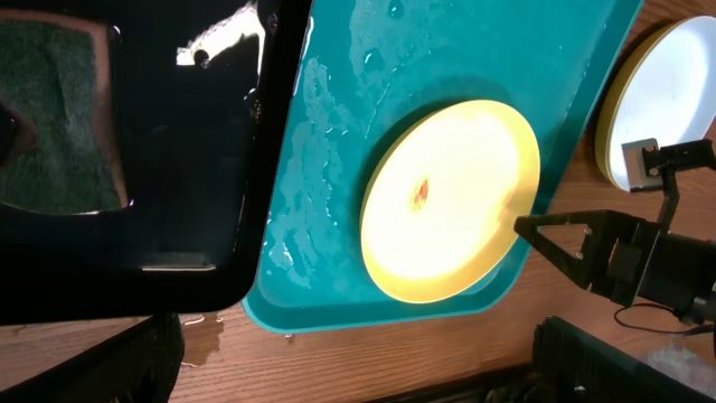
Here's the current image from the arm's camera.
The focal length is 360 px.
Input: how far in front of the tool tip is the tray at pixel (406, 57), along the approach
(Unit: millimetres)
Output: 201 millimetres
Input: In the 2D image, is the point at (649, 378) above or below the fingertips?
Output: Below
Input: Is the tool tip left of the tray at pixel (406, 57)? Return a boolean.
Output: True
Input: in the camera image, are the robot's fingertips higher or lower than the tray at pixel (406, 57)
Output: Lower
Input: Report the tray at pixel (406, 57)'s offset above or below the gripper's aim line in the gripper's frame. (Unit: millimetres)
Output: 52 millimetres up
